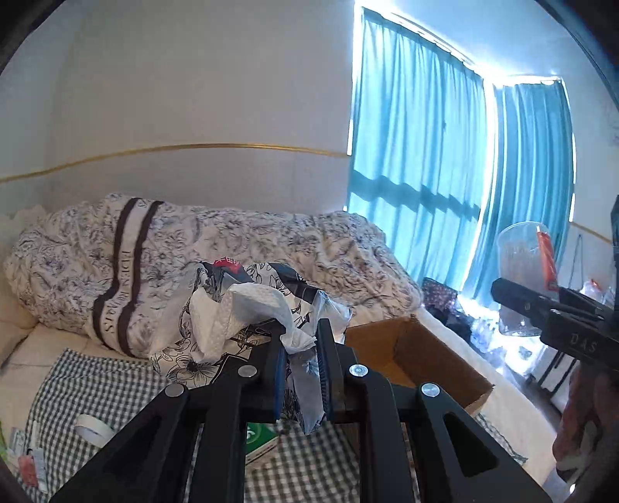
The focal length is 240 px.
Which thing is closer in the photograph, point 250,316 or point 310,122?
point 250,316

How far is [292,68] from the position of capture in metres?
1.008

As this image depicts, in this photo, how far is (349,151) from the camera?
1.290m

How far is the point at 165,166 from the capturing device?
3.429 ft

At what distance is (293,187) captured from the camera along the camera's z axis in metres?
1.278

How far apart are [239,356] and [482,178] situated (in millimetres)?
2495

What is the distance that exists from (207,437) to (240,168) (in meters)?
1.286

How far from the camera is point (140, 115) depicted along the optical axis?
90.3 cm

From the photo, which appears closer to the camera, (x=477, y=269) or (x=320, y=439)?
(x=320, y=439)

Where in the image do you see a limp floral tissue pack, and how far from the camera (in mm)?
[247,309], 109 mm

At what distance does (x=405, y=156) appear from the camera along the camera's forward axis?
1433 mm

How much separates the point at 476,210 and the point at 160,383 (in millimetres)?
2534

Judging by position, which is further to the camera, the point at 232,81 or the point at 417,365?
the point at 232,81

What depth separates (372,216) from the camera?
1561mm

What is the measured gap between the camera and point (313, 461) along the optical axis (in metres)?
0.317

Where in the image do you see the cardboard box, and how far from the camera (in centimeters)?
[418,360], 47.5 centimeters

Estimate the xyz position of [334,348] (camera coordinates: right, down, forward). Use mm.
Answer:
(14, 33, 91)

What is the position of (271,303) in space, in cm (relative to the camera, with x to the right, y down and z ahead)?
(-1.3, 1.8, 10.9)

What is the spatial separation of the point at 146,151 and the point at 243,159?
1.846 feet

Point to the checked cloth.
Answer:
[97,391]
